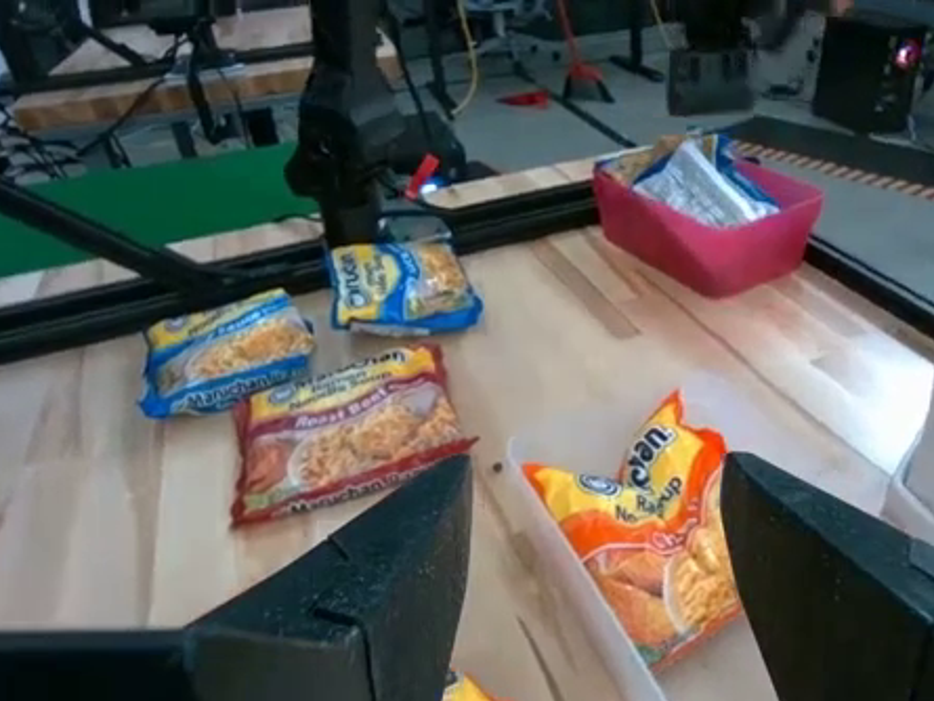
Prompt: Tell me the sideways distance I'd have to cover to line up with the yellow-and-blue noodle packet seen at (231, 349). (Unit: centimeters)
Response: 23.5 centimeters left

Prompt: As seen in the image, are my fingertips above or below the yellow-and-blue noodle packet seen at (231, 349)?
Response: below

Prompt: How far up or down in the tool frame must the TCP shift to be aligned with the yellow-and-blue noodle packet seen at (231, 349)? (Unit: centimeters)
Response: 9.8 centimeters down

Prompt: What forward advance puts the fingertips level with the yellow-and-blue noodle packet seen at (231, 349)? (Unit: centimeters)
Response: 36.6 centimeters

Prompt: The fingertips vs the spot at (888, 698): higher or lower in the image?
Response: higher

